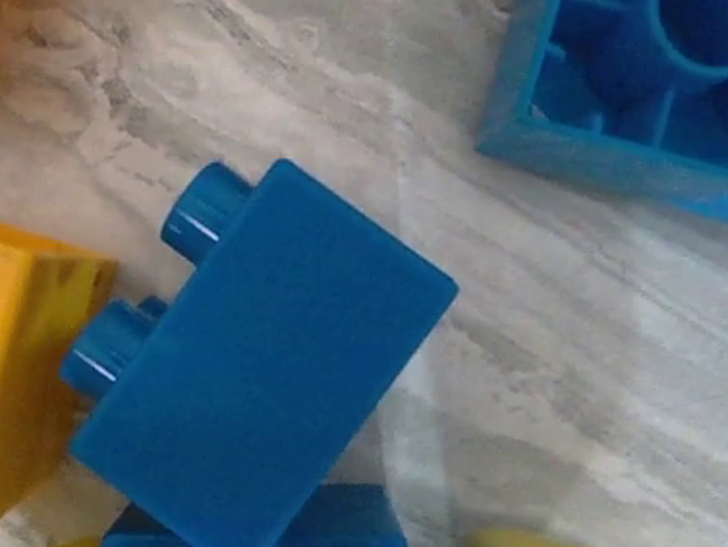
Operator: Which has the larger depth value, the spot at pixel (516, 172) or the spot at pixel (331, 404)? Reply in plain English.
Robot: The spot at pixel (516, 172) is more distant.
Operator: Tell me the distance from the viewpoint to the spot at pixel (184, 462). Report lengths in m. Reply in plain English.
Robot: 0.063 m from the camera.
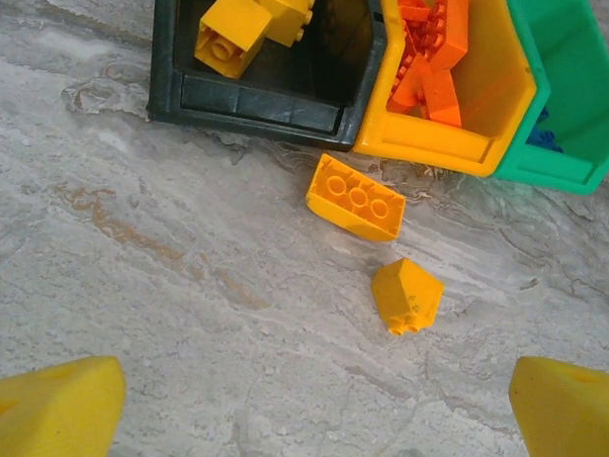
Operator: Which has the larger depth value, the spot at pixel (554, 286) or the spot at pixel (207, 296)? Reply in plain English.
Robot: The spot at pixel (554, 286) is more distant.
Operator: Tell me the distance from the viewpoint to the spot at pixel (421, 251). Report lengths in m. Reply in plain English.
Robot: 0.275 m from the camera.
